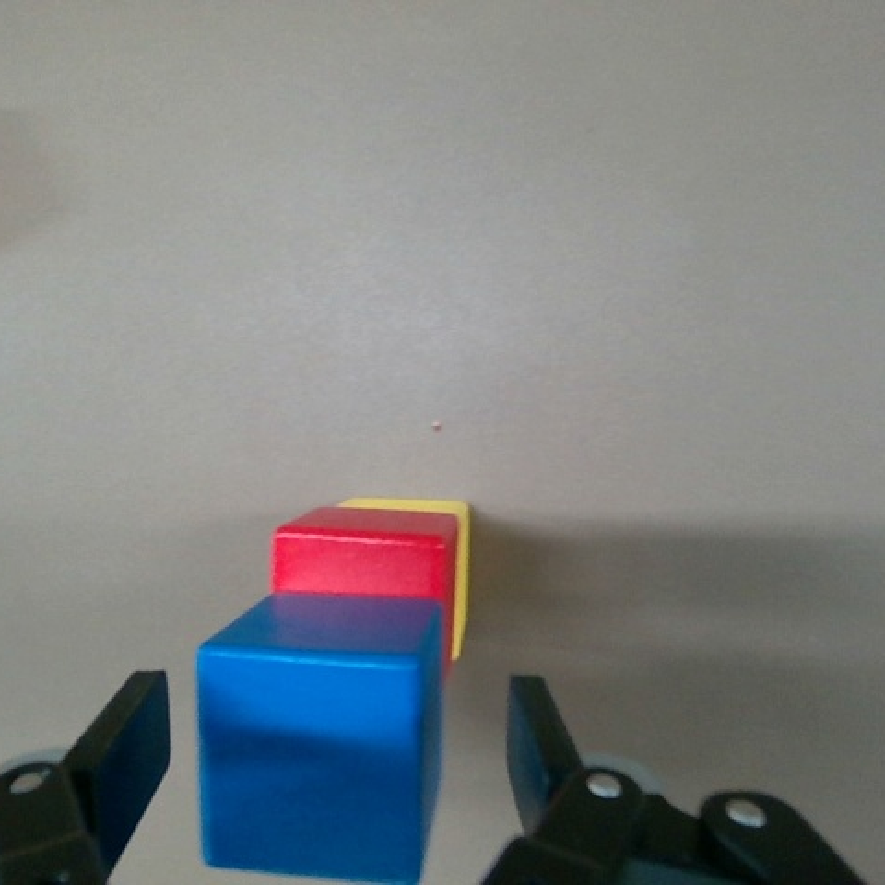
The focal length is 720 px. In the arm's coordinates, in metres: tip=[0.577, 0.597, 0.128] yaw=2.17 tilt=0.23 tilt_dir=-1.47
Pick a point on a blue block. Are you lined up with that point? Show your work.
Blue block: pixel (323, 749)
Spot straight below the gripper: (344, 705)
Gap right in the picture ≈ 0.001 m
Gap up in the picture ≈ -0.002 m
Picture right, in the arm's axes = (cos(yaw), sin(yaw)) = (cos(2.17), sin(2.17)) = (-0.564, 0.826)
Picture up, in the arm's axes = (-sin(yaw), cos(yaw)) = (-0.826, -0.564)
Move = gap right × picture right + gap up × picture up = 0.001 × (-0.564, 0.826) + (-0.002) × (-0.826, -0.564) = (0.001, 0.002) m
New position = tip + move = (0.577, 0.597) + (0.001, 0.002) = (0.578, 0.599) m
Length of the move = √(0.001² + 0.002²) = 0.002 m
Lined up (within 0.02 m)? 0.002 < 0.02, so yes
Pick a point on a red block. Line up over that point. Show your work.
Red block: pixel (365, 554)
Spot straight below the gripper: (344, 705)
Gap right in the picture ≈ -0.002 m
Gap up in the picture ≈ 0.029 m
Picture right, in the arm's axes = (cos(yaw), sin(yaw)) = (cos(2.17), sin(2.17)) = (-0.564, 0.826)
Picture up, in the arm's axes = (-sin(yaw), cos(yaw)) = (-0.826, -0.564)
Move = gap right × picture right + gap up × picture up = -0.002 × (-0.564, 0.826) + 0.029 × (-0.826, -0.564) = (-0.023, -0.018) m
New position = tip + move = (0.577, 0.597) + (-0.023, -0.018) = (0.554, 0.579) m
Length of the move = √((-0.023)² + (-0.018)²) = 0.029 m
Lined up already (within 0.02 m)? 0.029 ≥ 0.02, so no
